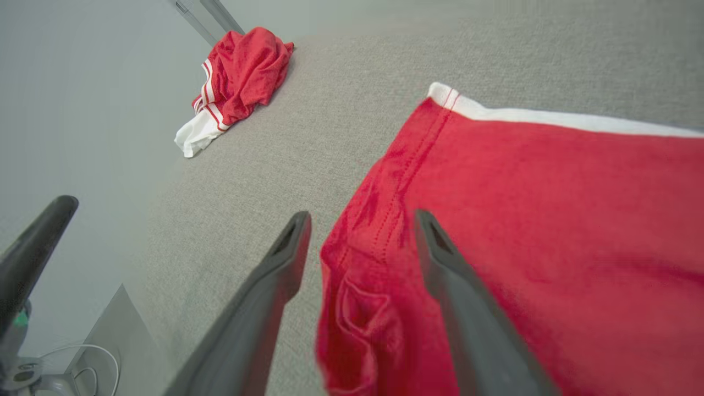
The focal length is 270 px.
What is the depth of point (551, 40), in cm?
19.9
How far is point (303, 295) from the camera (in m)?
0.20
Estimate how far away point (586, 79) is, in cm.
16.9
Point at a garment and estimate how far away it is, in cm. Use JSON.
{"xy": [245, 65], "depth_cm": 36.3}
